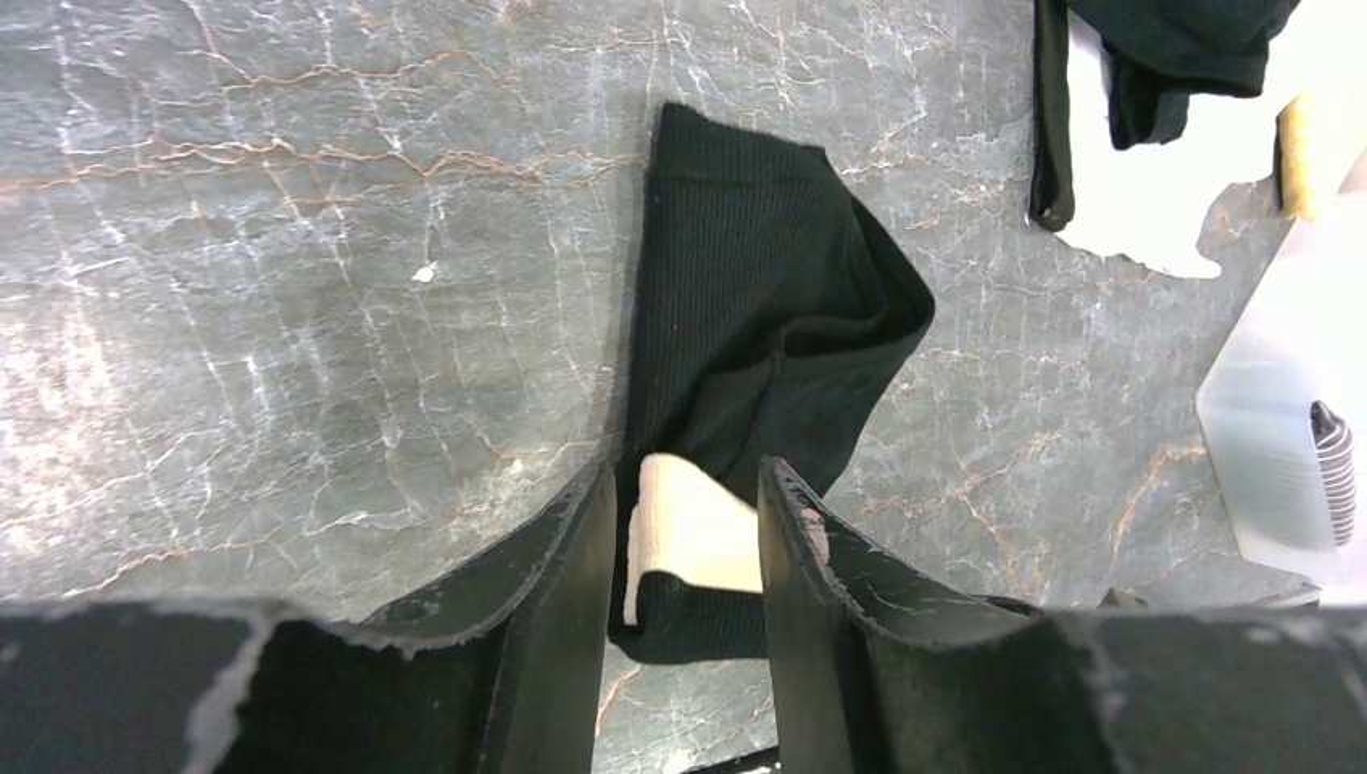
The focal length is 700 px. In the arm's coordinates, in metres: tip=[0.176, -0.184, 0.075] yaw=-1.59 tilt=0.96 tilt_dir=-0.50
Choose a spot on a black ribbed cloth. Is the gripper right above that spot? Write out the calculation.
Black ribbed cloth: pixel (785, 305)
Spot straight below the gripper: (560, 439)
Offset right in the picture: about 0.073 m
Offset up in the picture: about 0.039 m
Picture right, in the arm's axes = (cos(yaw), sin(yaw)) = (cos(-1.59), sin(-1.59)) = (-0.019, -1.000)
Picture up, in the arm's axes = (-sin(yaw), cos(yaw)) = (1.000, -0.019)
Move = offset right * picture right + offset up * picture up = 0.073 * (-0.019, -1.000) + 0.039 * (1.000, -0.019) = (0.038, -0.074) m
Target = tip + move = (0.176, -0.184) + (0.038, -0.074) = (0.214, -0.258) m
Distance to move = sqrt(0.038^2 + (-0.074)^2) = 0.083 m
Lined up (within 0.02 m)? 0.083 >= 0.02, so no
